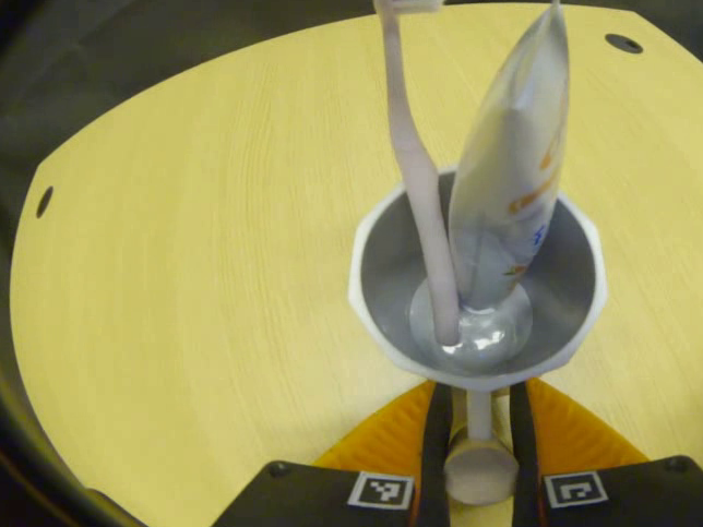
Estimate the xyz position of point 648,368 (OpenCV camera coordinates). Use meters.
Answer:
(0.192, 0.091, 0.165)

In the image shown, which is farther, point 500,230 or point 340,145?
point 340,145

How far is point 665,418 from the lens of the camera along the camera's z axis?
147 millimetres

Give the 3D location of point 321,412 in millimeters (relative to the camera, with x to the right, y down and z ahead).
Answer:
(-27, 108, 210)

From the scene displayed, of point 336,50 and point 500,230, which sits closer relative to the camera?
point 500,230

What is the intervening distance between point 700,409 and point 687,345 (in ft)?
0.209

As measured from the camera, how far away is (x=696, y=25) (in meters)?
0.240

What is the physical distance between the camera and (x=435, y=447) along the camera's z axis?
0.095 metres

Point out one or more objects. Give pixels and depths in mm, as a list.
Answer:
- cup (491,342): 136 mm
- toothbrush (412,141): 94 mm
- table (198,252): 281 mm

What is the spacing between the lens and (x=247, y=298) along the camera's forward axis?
254 millimetres

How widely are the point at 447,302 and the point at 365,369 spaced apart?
11.2 centimetres

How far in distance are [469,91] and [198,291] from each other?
31.8 centimetres

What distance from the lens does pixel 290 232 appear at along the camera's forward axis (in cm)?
26.5

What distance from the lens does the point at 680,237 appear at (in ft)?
0.616

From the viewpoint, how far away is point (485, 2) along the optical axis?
34.0 cm

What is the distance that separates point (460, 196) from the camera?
0.082 metres

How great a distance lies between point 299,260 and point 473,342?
0.151 m

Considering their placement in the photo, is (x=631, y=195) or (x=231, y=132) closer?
(x=631, y=195)
